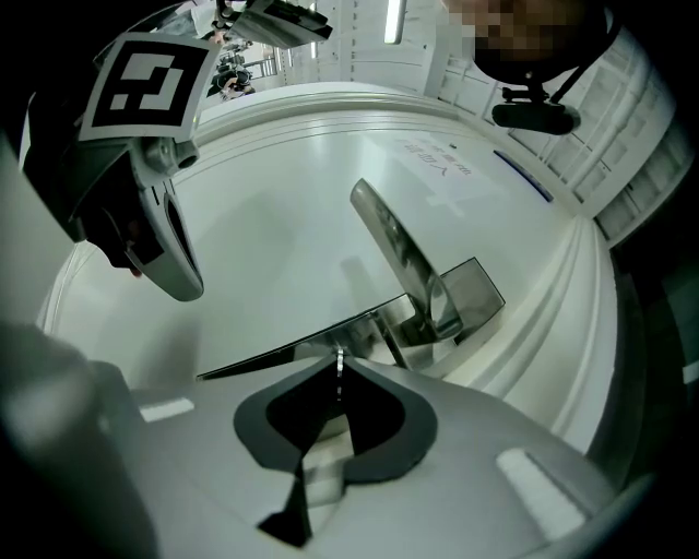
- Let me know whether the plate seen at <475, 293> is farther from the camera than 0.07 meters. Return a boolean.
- True
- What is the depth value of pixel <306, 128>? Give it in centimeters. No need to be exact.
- Approximately 38 centimeters
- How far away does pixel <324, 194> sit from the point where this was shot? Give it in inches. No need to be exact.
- Approximately 9 inches
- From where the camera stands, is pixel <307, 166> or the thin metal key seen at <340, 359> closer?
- The thin metal key seen at <340, 359>
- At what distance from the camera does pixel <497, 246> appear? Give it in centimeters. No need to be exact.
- Approximately 19 centimeters
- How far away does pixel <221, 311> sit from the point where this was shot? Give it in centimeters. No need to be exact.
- Approximately 14 centimeters
